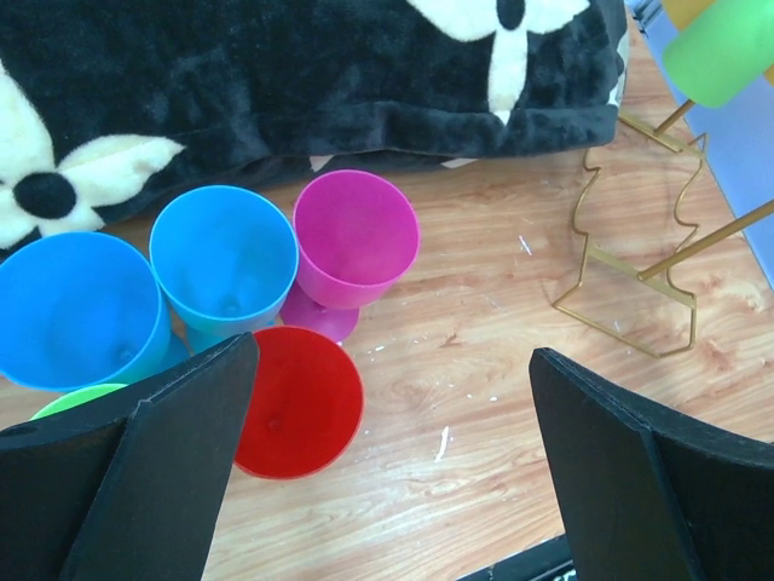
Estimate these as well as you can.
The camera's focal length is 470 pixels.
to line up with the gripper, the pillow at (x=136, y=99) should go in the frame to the right.
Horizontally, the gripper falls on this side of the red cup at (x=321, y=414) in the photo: right
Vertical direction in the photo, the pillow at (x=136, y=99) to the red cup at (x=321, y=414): down.
